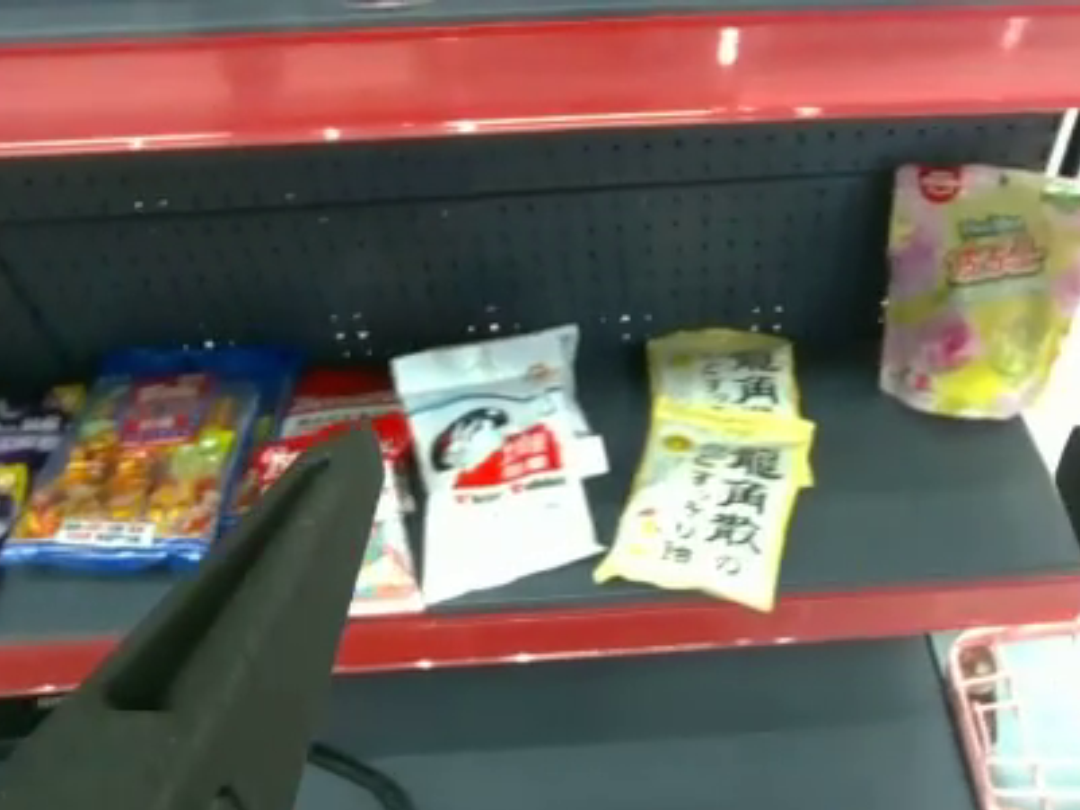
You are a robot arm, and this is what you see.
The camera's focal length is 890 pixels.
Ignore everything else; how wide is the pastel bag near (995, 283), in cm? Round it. 16 centimetres.
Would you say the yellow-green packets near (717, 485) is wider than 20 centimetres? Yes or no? No.
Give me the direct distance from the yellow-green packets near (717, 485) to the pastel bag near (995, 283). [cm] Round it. 28 centimetres.
